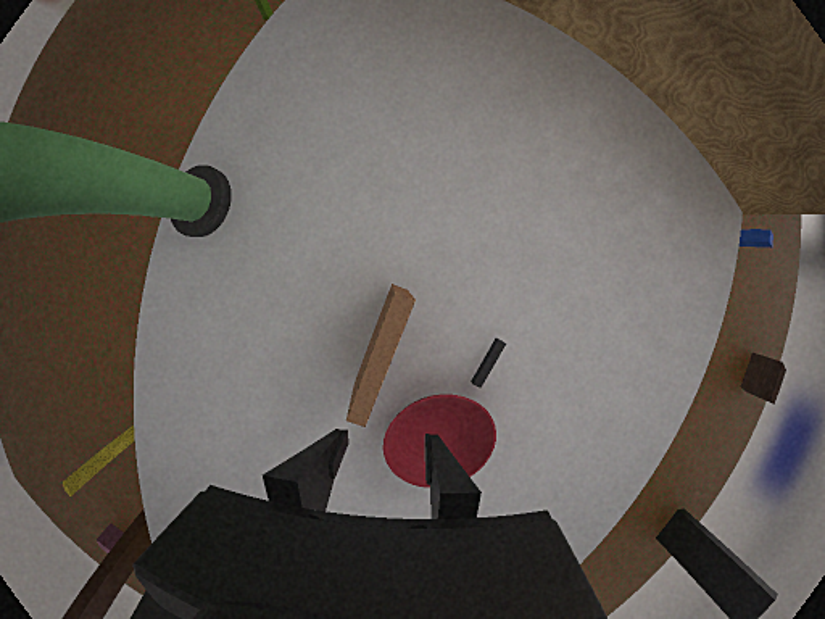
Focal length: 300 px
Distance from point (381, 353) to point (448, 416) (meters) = 0.167
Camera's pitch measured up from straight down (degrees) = 10
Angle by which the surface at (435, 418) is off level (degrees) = 0
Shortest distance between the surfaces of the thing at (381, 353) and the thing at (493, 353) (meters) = 0.116
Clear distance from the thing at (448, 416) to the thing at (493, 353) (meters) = 0.022
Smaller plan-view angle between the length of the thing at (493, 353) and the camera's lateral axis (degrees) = 62
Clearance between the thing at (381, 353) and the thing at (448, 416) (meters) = 0.035
